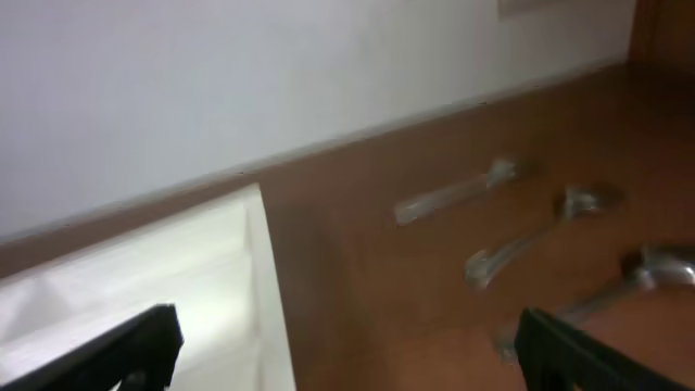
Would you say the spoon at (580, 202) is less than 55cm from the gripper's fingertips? Yes
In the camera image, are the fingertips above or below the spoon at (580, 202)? Below
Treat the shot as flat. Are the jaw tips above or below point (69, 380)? Above
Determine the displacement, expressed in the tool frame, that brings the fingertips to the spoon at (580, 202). 23.4cm to the right, 8.1cm down, 24.4cm forward
